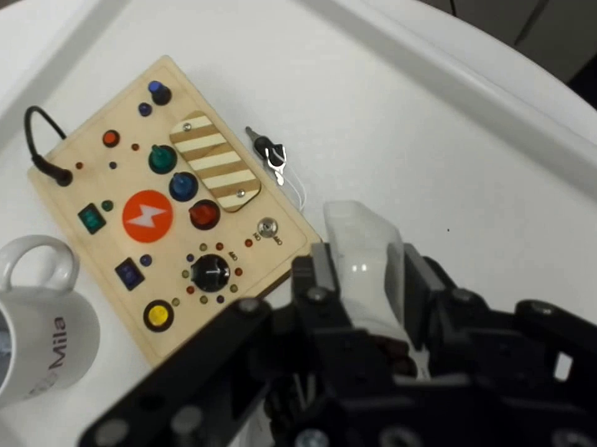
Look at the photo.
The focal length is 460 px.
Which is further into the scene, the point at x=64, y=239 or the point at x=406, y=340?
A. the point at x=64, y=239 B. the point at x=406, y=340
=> A
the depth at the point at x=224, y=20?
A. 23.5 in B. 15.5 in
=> B
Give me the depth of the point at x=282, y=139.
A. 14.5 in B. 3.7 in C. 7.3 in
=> A
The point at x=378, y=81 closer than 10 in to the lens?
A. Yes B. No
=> B
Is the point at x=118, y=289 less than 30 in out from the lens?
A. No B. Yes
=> B
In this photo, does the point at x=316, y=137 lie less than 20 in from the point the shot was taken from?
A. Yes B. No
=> A
